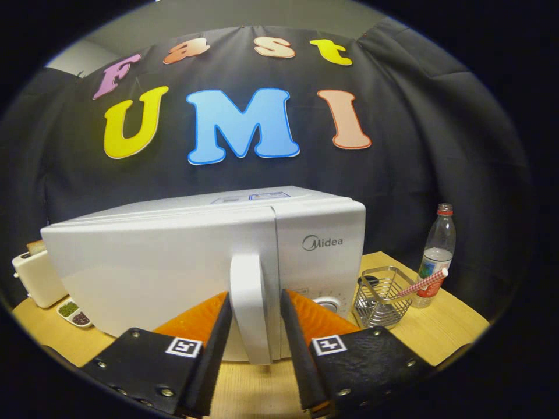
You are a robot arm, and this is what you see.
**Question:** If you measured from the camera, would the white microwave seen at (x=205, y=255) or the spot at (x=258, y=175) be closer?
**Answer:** white microwave seen at (x=205, y=255)

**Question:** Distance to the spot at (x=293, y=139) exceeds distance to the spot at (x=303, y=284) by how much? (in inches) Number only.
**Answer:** 17.0

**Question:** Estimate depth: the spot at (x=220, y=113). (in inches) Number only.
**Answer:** 20.8

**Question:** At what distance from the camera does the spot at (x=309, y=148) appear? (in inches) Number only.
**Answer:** 22.9

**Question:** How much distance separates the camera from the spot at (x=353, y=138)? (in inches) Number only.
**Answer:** 23.7

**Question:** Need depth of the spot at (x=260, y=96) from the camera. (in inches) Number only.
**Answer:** 21.5

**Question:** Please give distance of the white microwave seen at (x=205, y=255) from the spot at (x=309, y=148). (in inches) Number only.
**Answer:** 21.6

